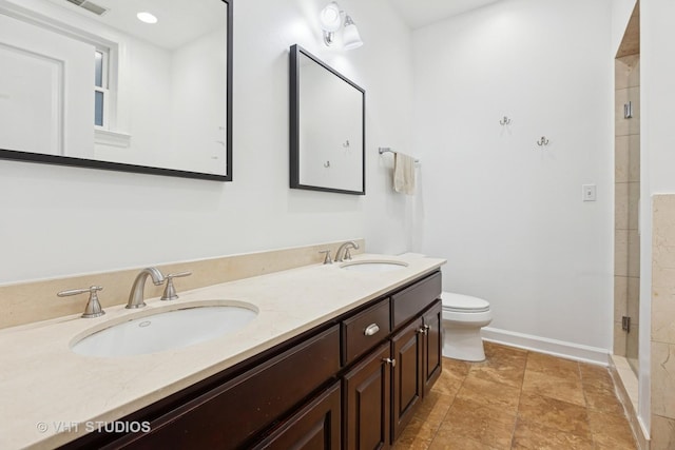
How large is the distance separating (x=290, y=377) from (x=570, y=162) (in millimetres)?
2453

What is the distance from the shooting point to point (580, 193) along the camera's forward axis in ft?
7.23

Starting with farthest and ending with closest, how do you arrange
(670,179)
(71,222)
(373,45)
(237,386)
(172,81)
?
1. (373,45)
2. (670,179)
3. (172,81)
4. (71,222)
5. (237,386)

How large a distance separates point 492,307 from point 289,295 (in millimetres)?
2112

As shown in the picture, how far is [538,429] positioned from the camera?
1.50 metres

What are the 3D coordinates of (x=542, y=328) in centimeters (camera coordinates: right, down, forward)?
(153, 77, 235)

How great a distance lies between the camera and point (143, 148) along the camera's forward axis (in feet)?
3.15

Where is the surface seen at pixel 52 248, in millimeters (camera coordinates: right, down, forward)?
(-725, 59, 800)

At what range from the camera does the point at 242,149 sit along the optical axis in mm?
1283

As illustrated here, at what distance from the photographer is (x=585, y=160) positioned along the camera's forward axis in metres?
2.19

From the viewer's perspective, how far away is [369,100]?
219 cm

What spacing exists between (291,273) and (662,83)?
1669 mm

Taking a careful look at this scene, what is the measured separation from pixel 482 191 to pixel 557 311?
3.40ft

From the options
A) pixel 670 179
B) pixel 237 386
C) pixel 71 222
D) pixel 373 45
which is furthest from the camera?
pixel 373 45

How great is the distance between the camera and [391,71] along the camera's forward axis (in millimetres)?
2486

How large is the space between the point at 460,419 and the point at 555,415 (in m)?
0.49

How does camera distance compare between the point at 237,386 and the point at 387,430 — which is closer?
the point at 237,386

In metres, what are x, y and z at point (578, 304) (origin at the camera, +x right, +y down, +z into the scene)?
(1.71, 0.56, 2.23)

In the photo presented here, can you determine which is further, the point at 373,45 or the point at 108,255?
the point at 373,45

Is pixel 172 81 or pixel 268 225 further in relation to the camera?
pixel 268 225

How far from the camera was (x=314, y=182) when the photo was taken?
1641 mm

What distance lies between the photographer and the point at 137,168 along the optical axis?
94cm

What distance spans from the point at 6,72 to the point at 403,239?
235cm
